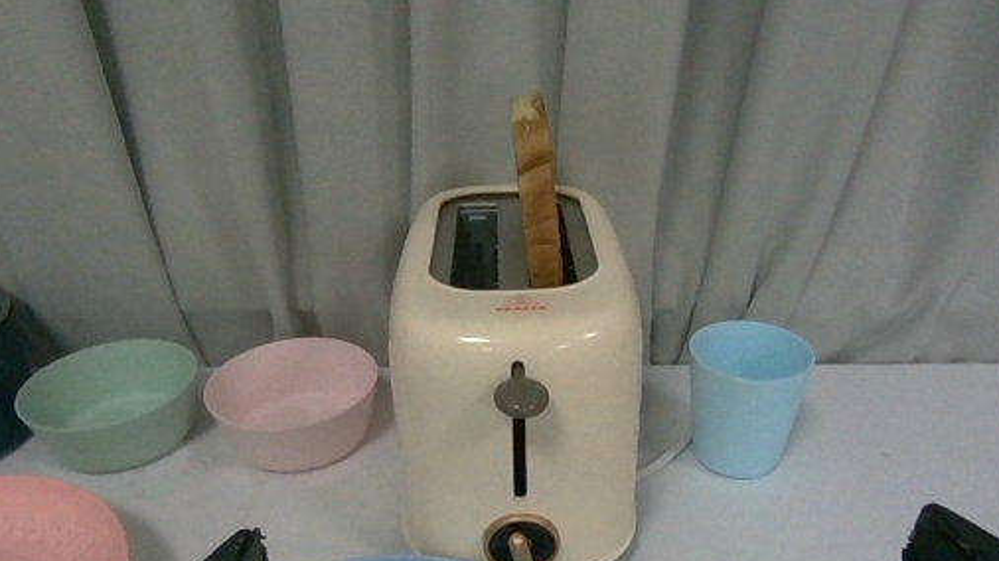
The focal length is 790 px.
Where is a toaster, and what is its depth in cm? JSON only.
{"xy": [518, 378], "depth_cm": 34.9}
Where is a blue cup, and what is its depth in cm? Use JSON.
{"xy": [747, 386], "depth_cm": 46.1}
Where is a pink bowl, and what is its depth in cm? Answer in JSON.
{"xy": [289, 401], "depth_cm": 58.2}
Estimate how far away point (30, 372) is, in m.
0.57
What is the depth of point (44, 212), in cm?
53.6
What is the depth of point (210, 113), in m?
0.49
